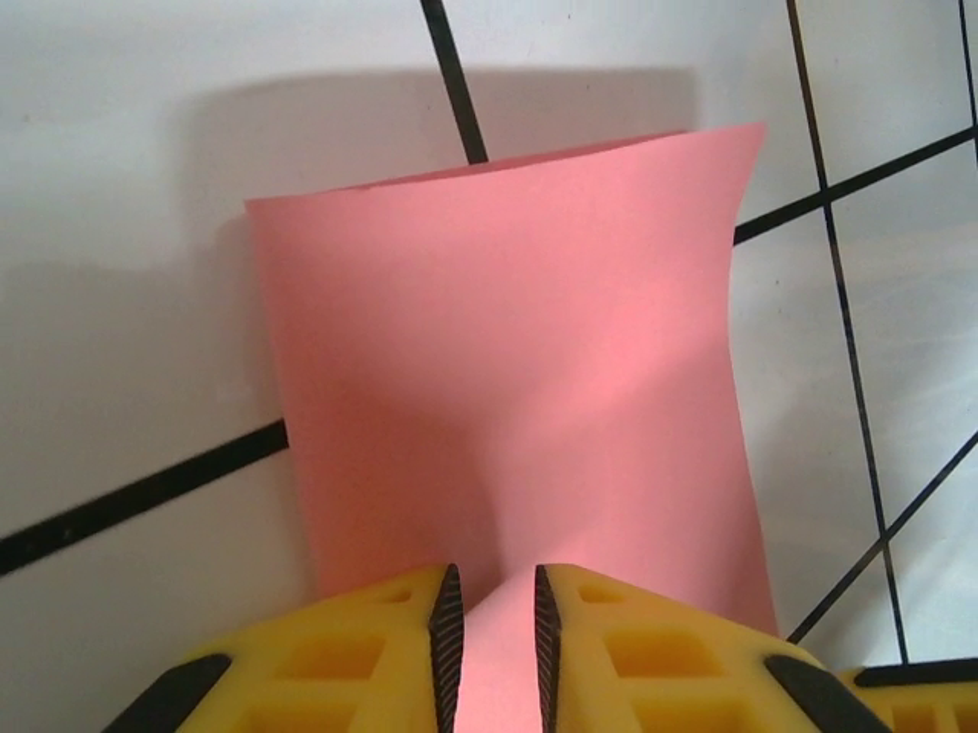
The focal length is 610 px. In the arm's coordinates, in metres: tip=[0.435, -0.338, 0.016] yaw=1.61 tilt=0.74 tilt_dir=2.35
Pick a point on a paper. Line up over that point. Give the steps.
Paper: at (500, 332)
Where the gripper would land: (479, 581)
Gap right in the picture ~ 0.003 m
Gap up in the picture ~ 0.041 m
Picture right, in the arm's axes = (cos(yaw), sin(yaw)) = (cos(1.61), sin(1.61)) = (-0.039, 0.999)
Picture up, in the arm's axes = (-sin(yaw), cos(yaw)) = (-0.999, -0.039)
Move = gap right * picture right + gap up * picture up = 0.003 * (-0.039, 0.999) + 0.041 * (-0.999, -0.039) = (-0.041, 0.001) m
Target = tip + move = (0.435, -0.338) + (-0.041, 0.001) = (0.394, -0.337) m
Length of the move = sqrt((-0.041)**2 + 0.001**2) = 0.041 m
Lined up already (within 0.02 m)? 0.041 >= 0.02, so no
